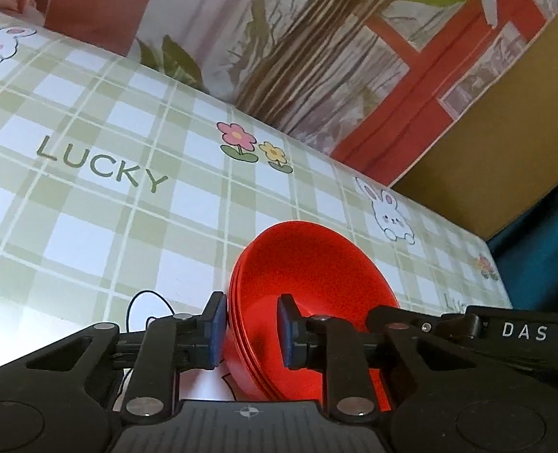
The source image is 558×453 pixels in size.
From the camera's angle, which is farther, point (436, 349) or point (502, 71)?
point (502, 71)

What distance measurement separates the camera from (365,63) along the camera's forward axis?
34.0 centimetres

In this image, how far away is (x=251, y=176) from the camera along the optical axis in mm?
284

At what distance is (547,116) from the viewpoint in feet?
1.337

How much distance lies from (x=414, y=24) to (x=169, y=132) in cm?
26.2

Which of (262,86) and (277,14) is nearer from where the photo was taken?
(277,14)

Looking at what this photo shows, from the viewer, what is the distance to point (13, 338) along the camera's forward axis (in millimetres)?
120

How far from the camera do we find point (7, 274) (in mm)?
131

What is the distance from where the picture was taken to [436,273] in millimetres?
381

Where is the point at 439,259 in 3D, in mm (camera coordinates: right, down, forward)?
(197, 42, 407)

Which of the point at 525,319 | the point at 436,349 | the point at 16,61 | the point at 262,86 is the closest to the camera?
the point at 436,349

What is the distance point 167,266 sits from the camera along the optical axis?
19.1cm

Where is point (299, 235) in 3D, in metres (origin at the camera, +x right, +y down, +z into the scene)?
(0.012, 0.005, 0.205)

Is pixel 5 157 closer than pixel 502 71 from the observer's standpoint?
Yes

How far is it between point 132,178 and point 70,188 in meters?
0.043

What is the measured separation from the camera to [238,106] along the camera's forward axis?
39.6cm

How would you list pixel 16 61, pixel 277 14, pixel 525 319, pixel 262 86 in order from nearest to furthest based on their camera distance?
pixel 525 319, pixel 16 61, pixel 277 14, pixel 262 86

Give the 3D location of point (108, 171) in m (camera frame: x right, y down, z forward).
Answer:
(-0.104, -0.033, 0.201)

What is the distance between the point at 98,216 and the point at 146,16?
0.770 feet

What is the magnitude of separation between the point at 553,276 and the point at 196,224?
0.654 m

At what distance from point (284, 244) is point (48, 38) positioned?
281 millimetres

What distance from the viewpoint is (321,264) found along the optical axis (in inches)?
8.60

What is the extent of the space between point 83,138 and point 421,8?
32.3cm
